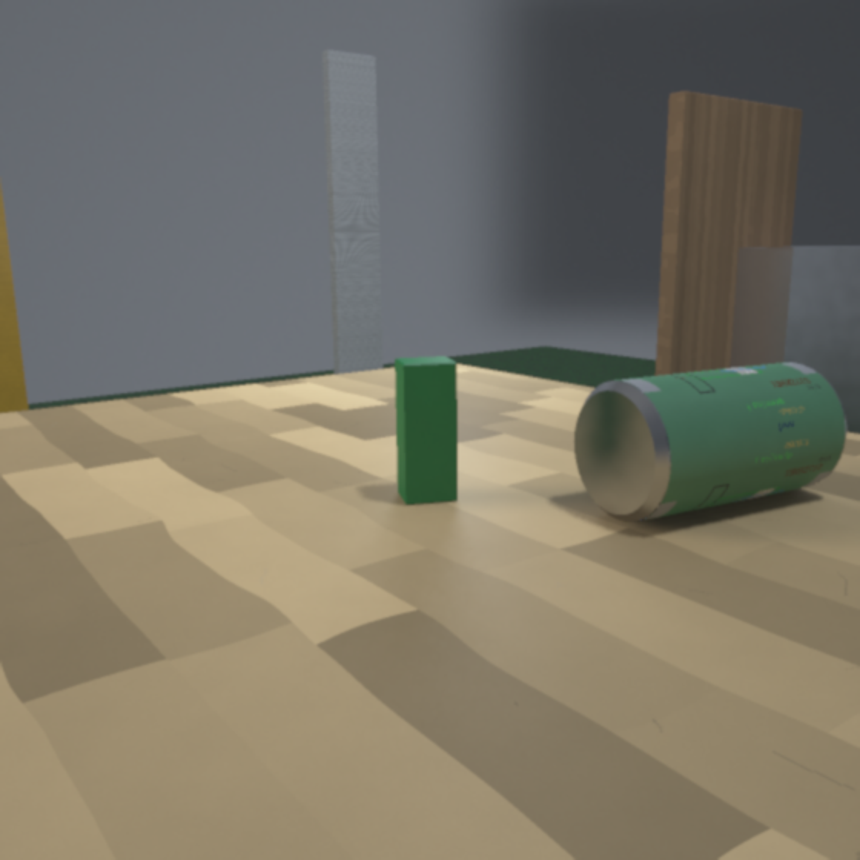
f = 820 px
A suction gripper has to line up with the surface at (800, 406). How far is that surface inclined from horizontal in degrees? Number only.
57
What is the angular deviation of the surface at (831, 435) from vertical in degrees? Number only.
4
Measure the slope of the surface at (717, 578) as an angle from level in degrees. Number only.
0
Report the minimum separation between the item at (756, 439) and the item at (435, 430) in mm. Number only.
58
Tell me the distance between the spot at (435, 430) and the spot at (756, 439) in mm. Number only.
150
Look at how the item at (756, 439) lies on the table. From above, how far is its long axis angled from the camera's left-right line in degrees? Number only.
27
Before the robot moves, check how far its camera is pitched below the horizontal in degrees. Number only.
13
